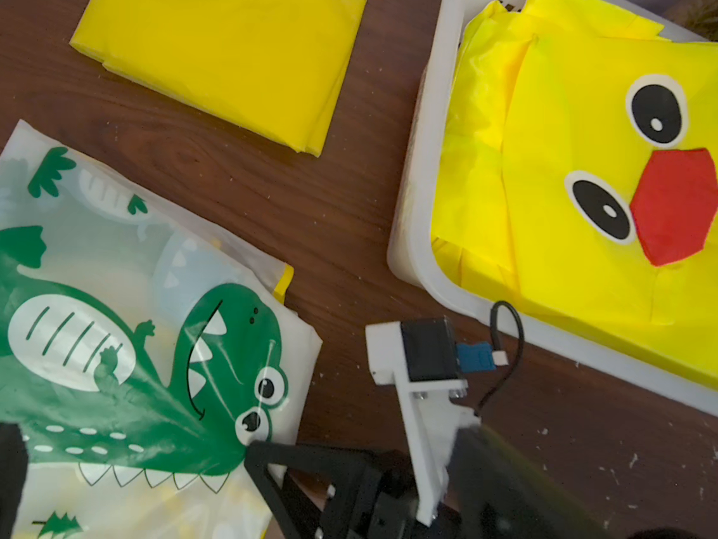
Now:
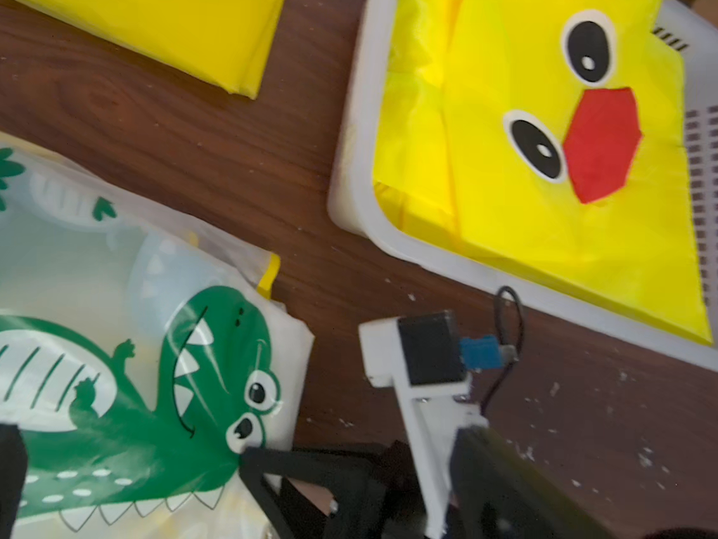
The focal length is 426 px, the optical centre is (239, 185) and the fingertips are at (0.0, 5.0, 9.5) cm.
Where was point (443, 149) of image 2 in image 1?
[503, 208]
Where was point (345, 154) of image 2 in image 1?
[404, 209]
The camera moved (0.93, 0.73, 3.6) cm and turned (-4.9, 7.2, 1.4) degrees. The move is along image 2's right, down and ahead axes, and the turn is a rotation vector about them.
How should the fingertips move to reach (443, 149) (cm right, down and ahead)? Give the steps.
Match in image 1: (503, 208)
Lens distortion: small, but non-square pixels can throw off triangulation
Depth ~ 30.0 cm
Right of the camera = (x - centre x) * depth / focal length = (443 - 239) * 30.0 / 426 = 14.4 cm
Down from the camera = (y - centre y) * depth / focal length = (149 - 185) * 30.0 / 426 = -2.5 cm
Offset = (right, down, depth) - fingertips = (14.4, -2.5, 30.0) - (0.0, 5.0, 9.5) = (14.4, -7.5, 20.5) cm
Between the fingers? no
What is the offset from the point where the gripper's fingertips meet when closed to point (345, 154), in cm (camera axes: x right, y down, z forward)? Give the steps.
Match in image 1: (404, 209)
Lens distortion: small, but non-square pixels can throw off triangulation
Depth ~ 24.7 cm
Right of the camera = (x - centre x) * depth / focal length = (345 - 239) * 24.7 / 426 = 6.1 cm
Down from the camera = (y - centre y) * depth / focal length = (154 - 185) * 24.7 / 426 = -1.8 cm
Offset = (right, down, depth) - fingertips = (6.1, -1.8, 24.7) - (0.0, 5.0, 9.5) = (6.1, -6.8, 15.2) cm
Between the fingers? no
